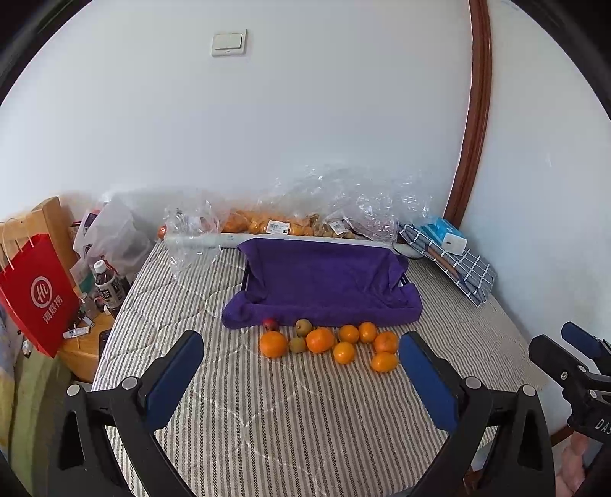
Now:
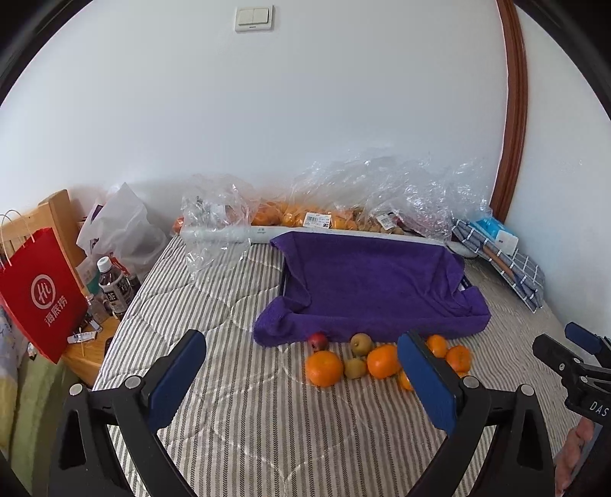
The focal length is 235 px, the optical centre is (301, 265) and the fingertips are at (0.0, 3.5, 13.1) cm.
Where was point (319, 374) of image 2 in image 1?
[268, 348]
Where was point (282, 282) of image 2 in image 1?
[245, 279]
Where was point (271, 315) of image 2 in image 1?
[235, 305]
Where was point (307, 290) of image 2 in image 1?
[264, 286]
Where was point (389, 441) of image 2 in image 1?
[323, 401]
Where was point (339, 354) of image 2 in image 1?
[287, 335]
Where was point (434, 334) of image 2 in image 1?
[367, 322]
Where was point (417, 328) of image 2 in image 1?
[353, 316]
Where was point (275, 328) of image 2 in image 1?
[238, 314]
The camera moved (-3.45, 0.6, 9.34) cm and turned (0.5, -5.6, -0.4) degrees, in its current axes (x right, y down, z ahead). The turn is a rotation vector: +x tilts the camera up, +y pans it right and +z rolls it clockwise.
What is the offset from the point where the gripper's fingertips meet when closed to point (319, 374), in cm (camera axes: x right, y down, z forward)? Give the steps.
In image 1: (268, 348)
Lens distortion: too large to triangulate
Depth ≈ 22.4 cm
Right of the camera ≈ 1.9 cm
Down from the camera ≈ 11.3 cm
From the fingertips = (right, down, depth) − fingertips = (1.9, 11.3, 22.4) − (0.0, 3.5, 13.1) = (1.9, 7.8, 9.3) cm
Between the fingers? no
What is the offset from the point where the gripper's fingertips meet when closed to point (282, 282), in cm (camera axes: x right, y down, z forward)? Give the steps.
In image 1: (245, 279)
Lens distortion: too large to triangulate
Depth ≈ 33.6 cm
Right of the camera = (x − centre x) × depth ÷ focal length = (282 − 301) × 33.6 ÷ 235 = -2.7 cm
Down from the camera = (y − centre y) × depth ÷ focal length = (282 − 265) × 33.6 ÷ 235 = 2.4 cm
From the fingertips = (right, down, depth) − fingertips = (-2.7, 2.4, 33.6) − (0.0, 3.5, 13.1) = (-2.7, -1.1, 20.5) cm
Between the fingers? no
